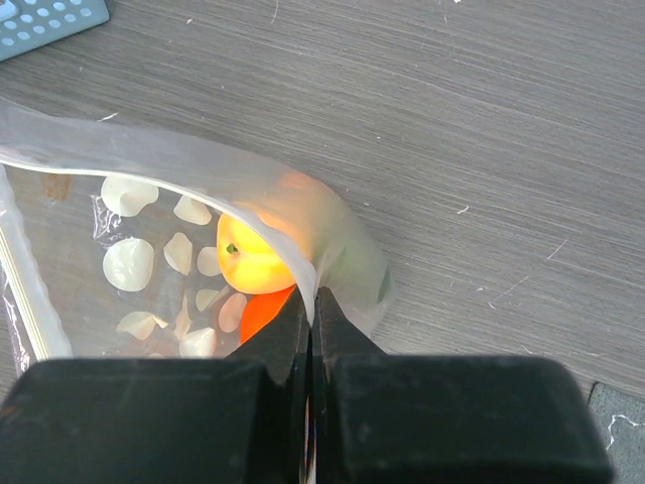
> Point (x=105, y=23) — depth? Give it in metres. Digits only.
0.379
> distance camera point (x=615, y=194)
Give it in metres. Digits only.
0.364
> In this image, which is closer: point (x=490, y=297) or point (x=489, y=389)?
point (x=489, y=389)
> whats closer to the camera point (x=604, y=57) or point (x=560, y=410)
point (x=560, y=410)
